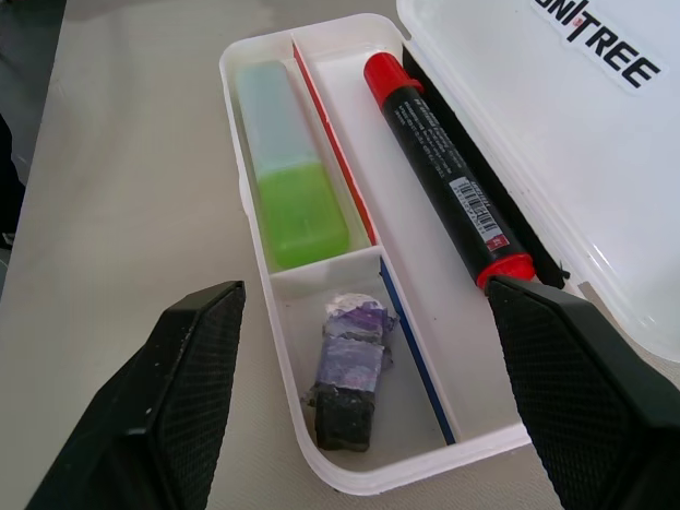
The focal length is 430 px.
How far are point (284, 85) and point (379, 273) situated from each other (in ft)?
0.34

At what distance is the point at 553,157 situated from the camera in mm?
143

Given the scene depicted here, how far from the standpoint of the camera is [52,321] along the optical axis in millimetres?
155

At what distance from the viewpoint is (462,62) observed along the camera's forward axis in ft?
0.58

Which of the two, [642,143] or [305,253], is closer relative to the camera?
[642,143]

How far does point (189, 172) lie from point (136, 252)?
4.5 cm

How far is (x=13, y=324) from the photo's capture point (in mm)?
155

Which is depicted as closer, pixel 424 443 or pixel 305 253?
pixel 424 443

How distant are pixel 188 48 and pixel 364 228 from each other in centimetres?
17.2

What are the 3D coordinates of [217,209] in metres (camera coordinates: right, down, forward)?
(-0.051, -0.019, 0.179)

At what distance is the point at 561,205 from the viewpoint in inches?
5.45

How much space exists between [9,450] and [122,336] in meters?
0.04

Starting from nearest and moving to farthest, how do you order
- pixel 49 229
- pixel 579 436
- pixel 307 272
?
1. pixel 579 436
2. pixel 307 272
3. pixel 49 229

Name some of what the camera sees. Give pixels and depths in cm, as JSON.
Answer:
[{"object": "small dark stub", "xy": [347, 386], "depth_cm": 12.1}, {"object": "black barrel", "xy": [448, 182], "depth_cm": 15.4}]

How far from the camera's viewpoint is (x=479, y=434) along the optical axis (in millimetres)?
119

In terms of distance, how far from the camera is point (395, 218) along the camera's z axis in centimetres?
16.7

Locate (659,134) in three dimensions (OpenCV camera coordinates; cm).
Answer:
(8.5, -3.2, 11.5)

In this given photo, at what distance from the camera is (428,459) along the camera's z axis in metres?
0.11
